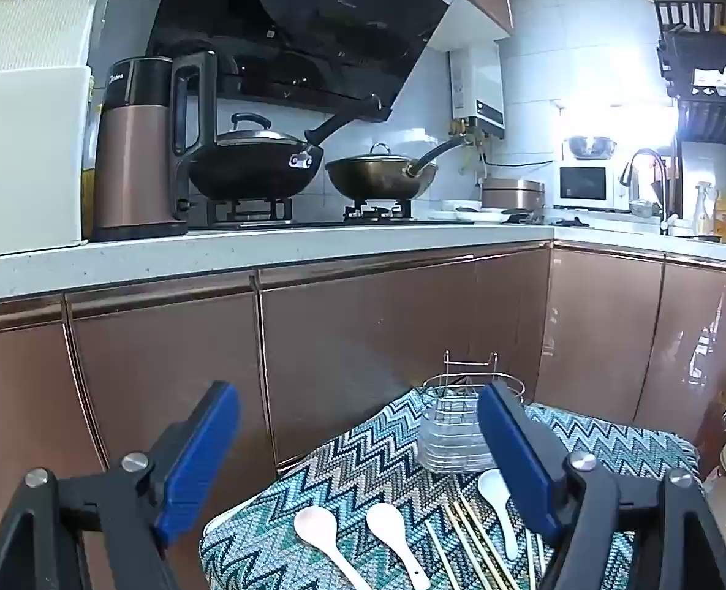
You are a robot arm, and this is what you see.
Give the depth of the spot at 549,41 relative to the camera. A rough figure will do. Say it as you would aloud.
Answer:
one hundred fifty-three centimetres
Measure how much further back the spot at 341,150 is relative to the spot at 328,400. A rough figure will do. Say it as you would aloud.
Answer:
sixty-four centimetres
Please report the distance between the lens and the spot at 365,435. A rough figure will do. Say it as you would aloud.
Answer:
sixty centimetres
